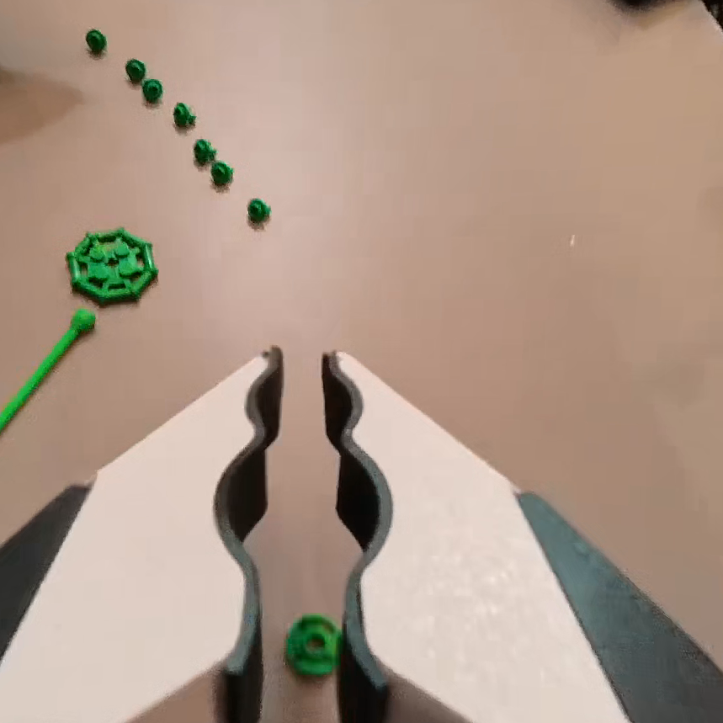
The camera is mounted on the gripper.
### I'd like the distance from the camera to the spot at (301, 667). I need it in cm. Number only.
17.4

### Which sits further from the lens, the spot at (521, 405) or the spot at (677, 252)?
spot at (677, 252)

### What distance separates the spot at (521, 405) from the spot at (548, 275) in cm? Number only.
5.7

